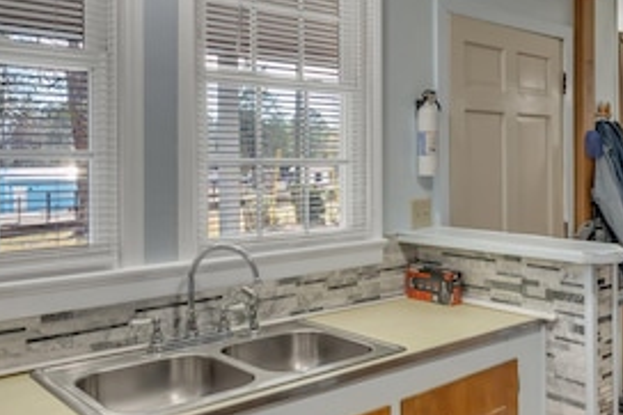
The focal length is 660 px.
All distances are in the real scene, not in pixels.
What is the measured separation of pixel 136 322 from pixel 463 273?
1.15 meters

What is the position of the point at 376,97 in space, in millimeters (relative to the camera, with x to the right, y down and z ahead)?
(266, -429, 2516)

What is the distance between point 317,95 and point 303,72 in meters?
0.10

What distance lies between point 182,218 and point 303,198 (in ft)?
1.57

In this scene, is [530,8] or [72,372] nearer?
[72,372]

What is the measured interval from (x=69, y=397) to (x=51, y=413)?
0.09 m

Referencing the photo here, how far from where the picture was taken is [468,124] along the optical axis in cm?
282

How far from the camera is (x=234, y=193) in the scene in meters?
2.25

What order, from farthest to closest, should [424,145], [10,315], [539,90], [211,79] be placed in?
1. [539,90]
2. [424,145]
3. [211,79]
4. [10,315]

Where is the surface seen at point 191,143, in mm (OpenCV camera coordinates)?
(-354, -203, 2114)

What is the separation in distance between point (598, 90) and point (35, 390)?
9.75ft

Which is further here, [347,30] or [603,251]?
[347,30]

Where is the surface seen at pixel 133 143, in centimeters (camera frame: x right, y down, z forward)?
(-50, -19, 202)

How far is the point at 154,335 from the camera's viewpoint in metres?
2.00

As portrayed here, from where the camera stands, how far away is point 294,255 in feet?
7.56

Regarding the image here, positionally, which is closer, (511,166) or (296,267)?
(296,267)

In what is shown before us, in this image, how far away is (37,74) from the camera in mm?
1925

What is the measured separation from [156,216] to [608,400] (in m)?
1.56

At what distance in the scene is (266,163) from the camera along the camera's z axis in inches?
90.8

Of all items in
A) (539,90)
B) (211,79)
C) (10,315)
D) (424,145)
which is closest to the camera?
(10,315)

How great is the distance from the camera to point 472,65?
282 cm

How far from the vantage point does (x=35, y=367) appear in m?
1.87

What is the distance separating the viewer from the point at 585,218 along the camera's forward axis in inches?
130
